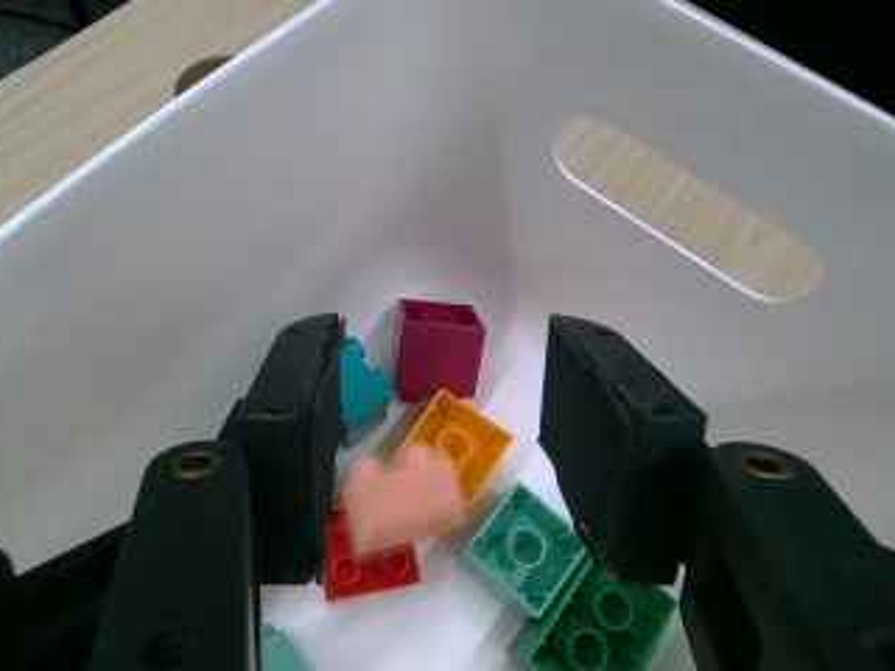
The vertical direction in the picture that takes the magenta brick at pixel x=440, y=345 to the blurred peach brick at pixel x=401, y=507 is down.
Distance to the camera of the teal brick at pixel x=362, y=387, compared with the white bin at pixel x=152, y=264: farther.
Since the red brick at pixel x=367, y=546 won't move, the white bin at pixel x=152, y=264 must go to the right in the image to meet it.
